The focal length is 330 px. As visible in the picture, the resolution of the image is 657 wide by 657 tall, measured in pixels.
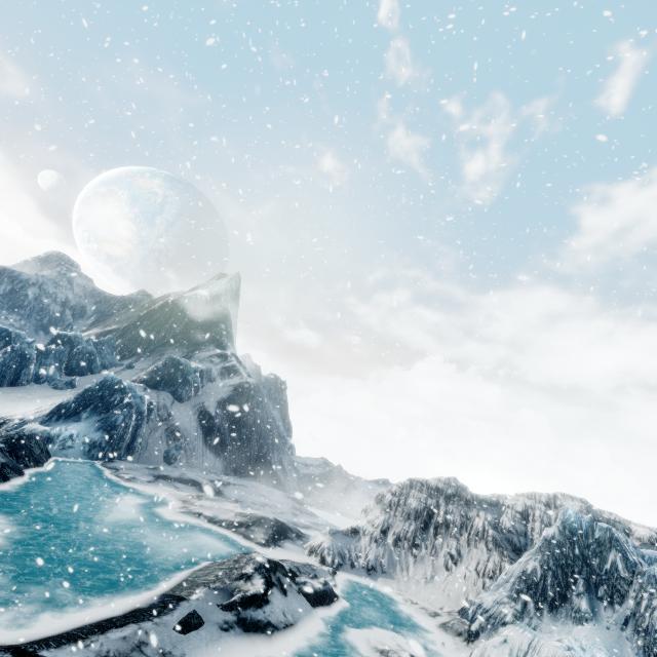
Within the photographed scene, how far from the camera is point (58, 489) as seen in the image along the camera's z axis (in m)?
15.6

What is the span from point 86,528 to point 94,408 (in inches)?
673

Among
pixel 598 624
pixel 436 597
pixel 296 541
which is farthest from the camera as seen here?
pixel 296 541

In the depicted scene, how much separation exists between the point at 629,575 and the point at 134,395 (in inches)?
1322

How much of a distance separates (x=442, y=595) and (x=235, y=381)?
3429cm

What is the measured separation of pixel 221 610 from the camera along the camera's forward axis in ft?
27.0

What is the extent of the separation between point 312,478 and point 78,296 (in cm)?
7336

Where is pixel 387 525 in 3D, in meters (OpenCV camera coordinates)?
(3.15, 10.48, 17.52)

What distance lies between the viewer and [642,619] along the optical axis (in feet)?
36.2

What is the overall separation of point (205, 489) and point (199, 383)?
17.3 meters

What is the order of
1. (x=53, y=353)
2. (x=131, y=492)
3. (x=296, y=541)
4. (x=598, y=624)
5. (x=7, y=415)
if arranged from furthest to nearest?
(x=53, y=353)
(x=7, y=415)
(x=131, y=492)
(x=296, y=541)
(x=598, y=624)

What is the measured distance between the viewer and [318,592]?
10859 millimetres

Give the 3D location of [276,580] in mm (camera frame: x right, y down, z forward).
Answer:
(-1602, 7786, 10148)

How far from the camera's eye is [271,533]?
635 inches

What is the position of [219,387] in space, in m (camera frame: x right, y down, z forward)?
(-13.50, 7.29, 40.56)

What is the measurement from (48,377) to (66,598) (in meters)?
34.7

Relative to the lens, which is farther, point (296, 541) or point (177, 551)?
point (296, 541)

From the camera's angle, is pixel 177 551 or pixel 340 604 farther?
pixel 177 551

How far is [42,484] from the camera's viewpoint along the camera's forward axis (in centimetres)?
1538

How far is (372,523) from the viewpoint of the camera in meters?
17.8

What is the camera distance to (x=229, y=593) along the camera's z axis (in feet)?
29.1

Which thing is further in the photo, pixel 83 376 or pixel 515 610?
pixel 83 376

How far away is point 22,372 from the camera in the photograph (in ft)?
103
